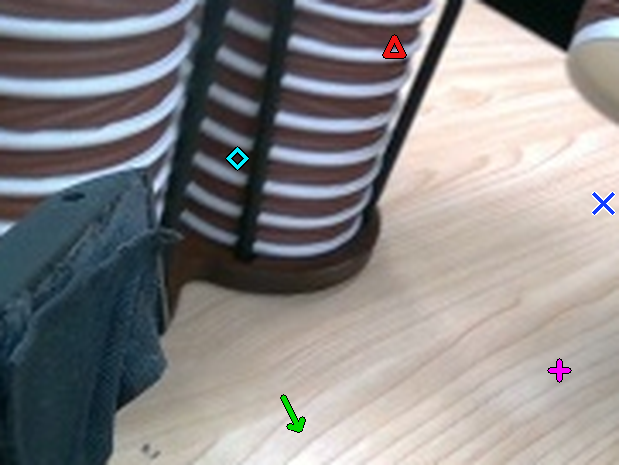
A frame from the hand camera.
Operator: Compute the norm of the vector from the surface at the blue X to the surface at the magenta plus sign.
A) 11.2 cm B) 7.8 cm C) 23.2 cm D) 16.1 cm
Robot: D) 16.1 cm
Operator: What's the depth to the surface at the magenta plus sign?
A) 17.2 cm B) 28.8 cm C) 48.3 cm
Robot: B) 28.8 cm
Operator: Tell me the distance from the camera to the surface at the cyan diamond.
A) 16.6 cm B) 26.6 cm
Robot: B) 26.6 cm
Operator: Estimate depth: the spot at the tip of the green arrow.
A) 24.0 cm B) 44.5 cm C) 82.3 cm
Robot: A) 24.0 cm
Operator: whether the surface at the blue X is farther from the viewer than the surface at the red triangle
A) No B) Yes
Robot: B) Yes
